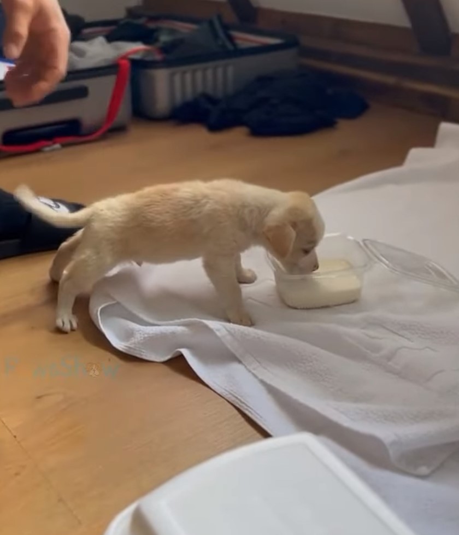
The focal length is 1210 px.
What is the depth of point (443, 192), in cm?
274.8
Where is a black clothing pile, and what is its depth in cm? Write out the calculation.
Location: (276, 105)
Opposite edges: (172, 115), (364, 100)
Size in pixels = √((364 - 172)² + (115 - 100)²) = 193 px
Actual size ≈ 53.3 cm
Depth = focal length · actual size / size in pixels = 1210 · 53.3 / 193 = 334.2 cm
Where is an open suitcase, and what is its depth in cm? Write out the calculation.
Location: (204, 67)
Opposite edges: (132, 77), (298, 51)
Size in pixels = √((298 - 132)² + (77 - 51)²) = 168 px
Actual size ≈ 47.9 cm
Depth = focal length · actual size / size in pixels = 1210 · 47.9 / 168 = 345.0 cm
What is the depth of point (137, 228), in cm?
234.2
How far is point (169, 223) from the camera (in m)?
2.336
